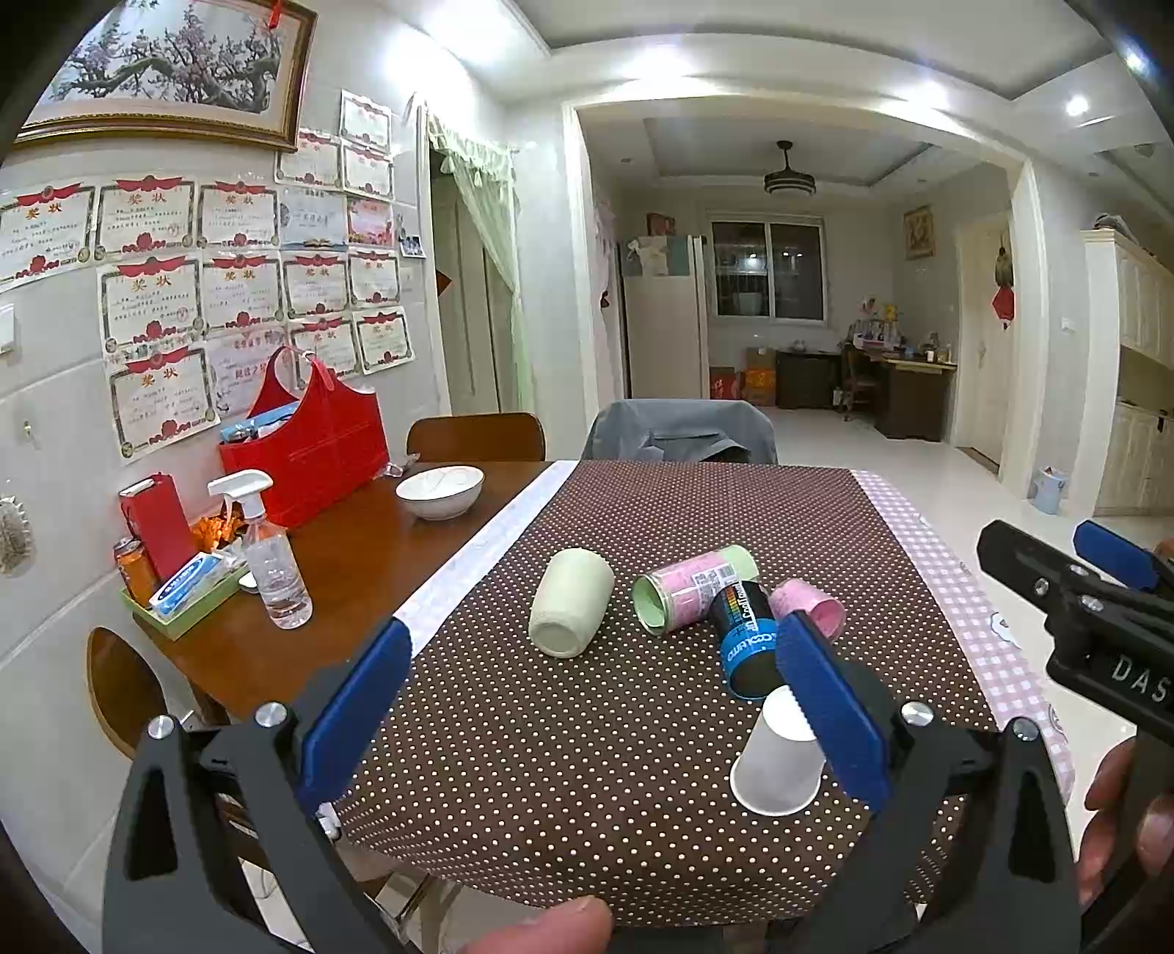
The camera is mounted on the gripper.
The width of the cup located at column 569, row 607 is 2.8 inches.
Between the white bowl located at column 454, row 498 and the red bag located at column 332, row 445, the more distant from the lens is the red bag.
In this photo, of the dotted cloth located at column 527, row 776 and the spray bottle located at column 271, row 561, the one closer to the camera is the dotted cloth.
